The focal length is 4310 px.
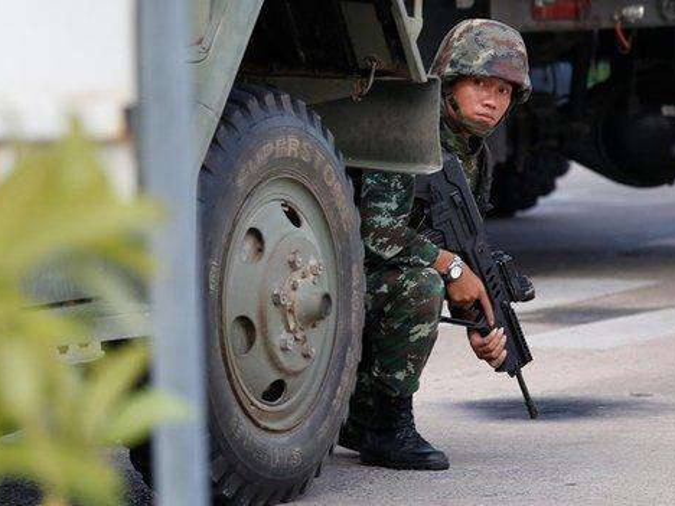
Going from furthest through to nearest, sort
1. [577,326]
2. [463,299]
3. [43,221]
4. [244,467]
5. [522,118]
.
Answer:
1. [522,118]
2. [577,326]
3. [463,299]
4. [244,467]
5. [43,221]

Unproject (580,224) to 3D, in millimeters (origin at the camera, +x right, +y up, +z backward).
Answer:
(1690, 201, -29968)

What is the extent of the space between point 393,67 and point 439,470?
136cm

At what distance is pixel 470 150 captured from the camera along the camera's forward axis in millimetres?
12941

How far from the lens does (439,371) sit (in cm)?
1688

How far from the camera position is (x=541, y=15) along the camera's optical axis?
70.1 ft

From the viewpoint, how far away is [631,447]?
12.7m

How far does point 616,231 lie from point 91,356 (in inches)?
827

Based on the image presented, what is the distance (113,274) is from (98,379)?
8 cm

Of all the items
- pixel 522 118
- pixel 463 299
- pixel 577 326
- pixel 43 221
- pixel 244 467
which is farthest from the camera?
pixel 522 118

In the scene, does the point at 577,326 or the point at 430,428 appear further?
the point at 577,326

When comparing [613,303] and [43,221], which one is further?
[613,303]

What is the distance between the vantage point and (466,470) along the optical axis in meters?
12.0

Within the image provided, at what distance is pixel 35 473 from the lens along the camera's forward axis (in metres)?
2.56

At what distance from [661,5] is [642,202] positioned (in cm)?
1094

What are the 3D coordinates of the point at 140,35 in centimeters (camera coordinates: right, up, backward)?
(-17, 18, -364)

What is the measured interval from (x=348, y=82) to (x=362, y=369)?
113 cm

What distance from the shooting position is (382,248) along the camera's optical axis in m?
11.8

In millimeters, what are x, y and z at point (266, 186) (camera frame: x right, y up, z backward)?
(-172, 160, -10405)

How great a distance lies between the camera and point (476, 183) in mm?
13207

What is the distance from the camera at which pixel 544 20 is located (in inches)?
844

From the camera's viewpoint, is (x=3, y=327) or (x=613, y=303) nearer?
(x=3, y=327)

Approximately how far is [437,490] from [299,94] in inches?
46.9
